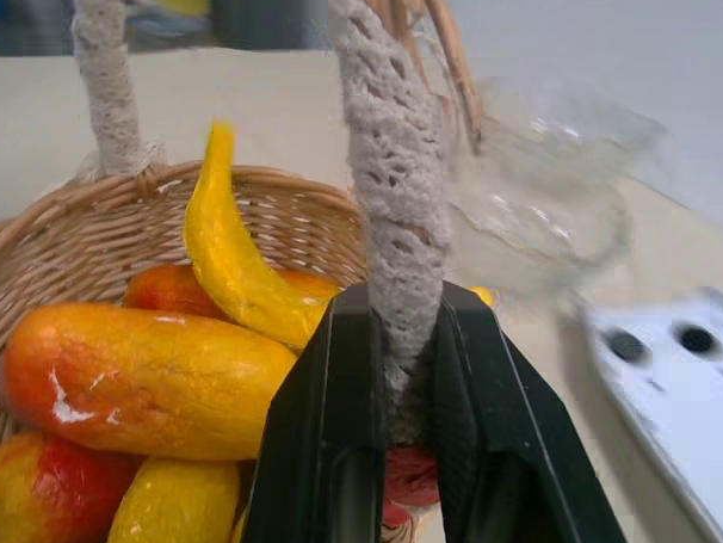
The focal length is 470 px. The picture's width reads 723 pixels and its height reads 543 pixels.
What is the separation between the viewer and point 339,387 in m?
0.061

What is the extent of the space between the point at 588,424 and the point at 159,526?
0.743 feet

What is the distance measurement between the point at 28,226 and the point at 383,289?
19.9 centimetres

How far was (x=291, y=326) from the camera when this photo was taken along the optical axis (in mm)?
197

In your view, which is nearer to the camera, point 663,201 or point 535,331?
point 535,331

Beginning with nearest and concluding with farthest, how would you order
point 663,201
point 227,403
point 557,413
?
point 557,413 < point 227,403 < point 663,201

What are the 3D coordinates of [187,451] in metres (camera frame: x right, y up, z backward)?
(-0.061, -0.063, -0.165)

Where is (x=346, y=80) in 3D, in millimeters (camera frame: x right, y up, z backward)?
(-2, 28, -69)

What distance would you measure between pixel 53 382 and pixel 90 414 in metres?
0.018

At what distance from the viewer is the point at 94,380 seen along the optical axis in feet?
0.534

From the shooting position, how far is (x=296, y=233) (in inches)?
10.80

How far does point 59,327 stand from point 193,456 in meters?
0.068

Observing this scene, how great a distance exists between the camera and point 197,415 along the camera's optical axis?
0.163 m

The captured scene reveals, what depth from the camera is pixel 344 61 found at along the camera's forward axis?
6.8cm

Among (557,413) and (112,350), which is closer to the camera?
(557,413)

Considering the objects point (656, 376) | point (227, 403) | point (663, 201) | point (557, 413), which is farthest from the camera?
point (663, 201)

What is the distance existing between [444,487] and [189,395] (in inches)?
4.64

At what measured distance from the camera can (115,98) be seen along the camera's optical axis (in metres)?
0.213

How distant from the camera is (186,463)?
0.170 m

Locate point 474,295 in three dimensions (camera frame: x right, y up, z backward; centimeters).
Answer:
(1.9, -0.4, -7.9)

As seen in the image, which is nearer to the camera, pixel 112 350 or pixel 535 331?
pixel 112 350

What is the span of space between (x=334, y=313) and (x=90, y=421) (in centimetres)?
13.1

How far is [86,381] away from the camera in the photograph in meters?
0.163
